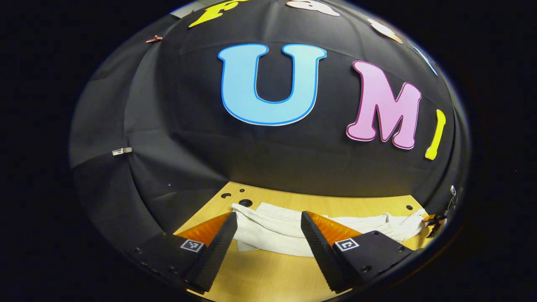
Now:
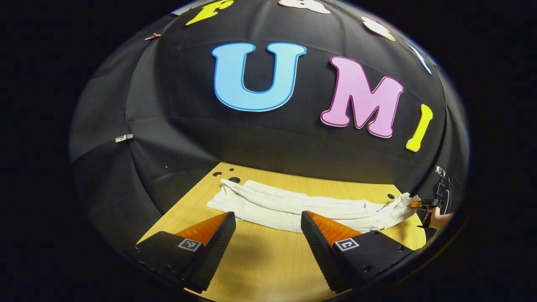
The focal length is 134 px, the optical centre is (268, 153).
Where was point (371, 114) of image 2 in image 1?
[396, 125]
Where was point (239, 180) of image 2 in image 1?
[251, 203]
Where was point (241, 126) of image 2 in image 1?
[253, 141]
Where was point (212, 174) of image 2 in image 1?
[220, 196]
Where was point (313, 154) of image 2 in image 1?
[335, 172]
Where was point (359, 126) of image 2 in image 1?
[385, 138]
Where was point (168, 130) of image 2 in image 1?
[170, 145]
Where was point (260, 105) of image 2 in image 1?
[277, 117]
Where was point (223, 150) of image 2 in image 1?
[232, 169]
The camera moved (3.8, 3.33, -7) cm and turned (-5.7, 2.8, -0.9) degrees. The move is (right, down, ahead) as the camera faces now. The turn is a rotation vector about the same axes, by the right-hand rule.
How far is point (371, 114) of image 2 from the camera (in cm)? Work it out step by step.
Same point in image 1: (396, 125)
Lens distortion: too large to triangulate
Depth: about 37.6 cm
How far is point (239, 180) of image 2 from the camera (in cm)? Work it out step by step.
Same point in image 1: (251, 203)
Lens distortion: too large to triangulate
Depth: about 58.4 cm
